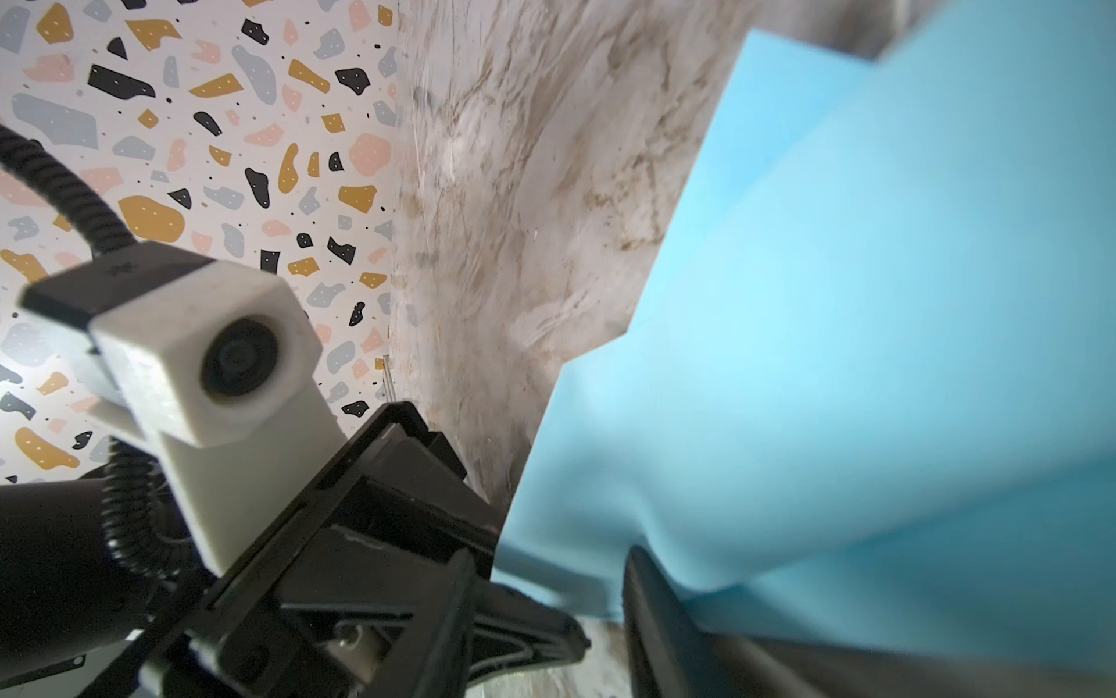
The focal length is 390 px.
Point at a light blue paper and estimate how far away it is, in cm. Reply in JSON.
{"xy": [881, 333], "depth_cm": 4.5}
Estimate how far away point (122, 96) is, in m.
0.483
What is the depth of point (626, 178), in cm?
10.0
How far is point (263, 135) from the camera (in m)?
0.547
